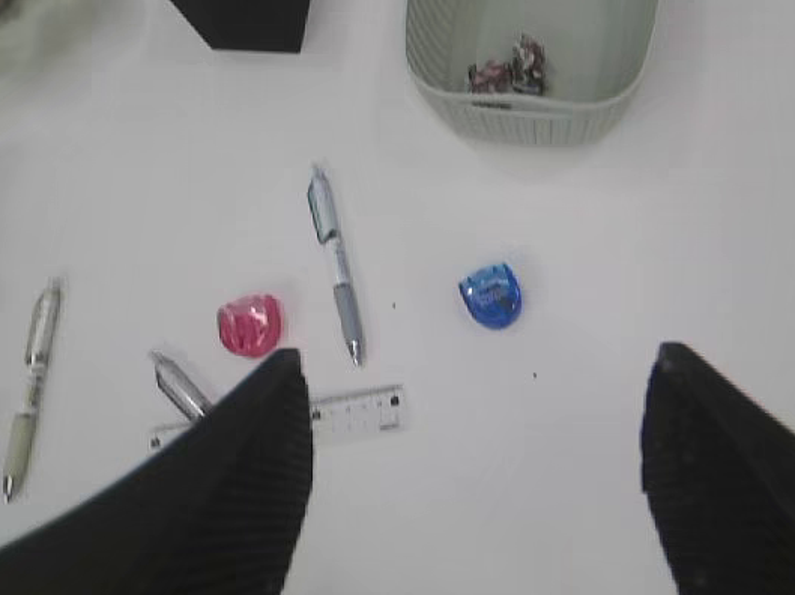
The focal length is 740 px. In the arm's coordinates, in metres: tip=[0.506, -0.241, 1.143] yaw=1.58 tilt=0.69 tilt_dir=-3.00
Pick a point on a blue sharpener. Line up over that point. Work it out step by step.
Blue sharpener: pixel (492, 295)
Spot straight below the gripper: (524, 395)
Error right in the image ~ -0.018 m
Error up in the image ~ 0.062 m
Image right, in the arm's axes = (cos(yaw), sin(yaw)) = (cos(1.58), sin(1.58)) = (-0.009, 1.000)
Image up, in the arm's axes = (-sin(yaw), cos(yaw)) = (-1.000, -0.009)
Move = error right * image right + error up * image up = -0.018 * (-0.009, 1.000) + 0.062 * (-1.000, -0.009) = (-0.062, -0.019) m
Goal = tip + move = (0.506, -0.241) + (-0.062, -0.019) = (0.444, -0.260) m
Length of the move = sqrt((-0.062)**2 + (-0.019)**2) = 0.065 m
Already lined up (within 0.02 m)? 0.065 >= 0.02, so no
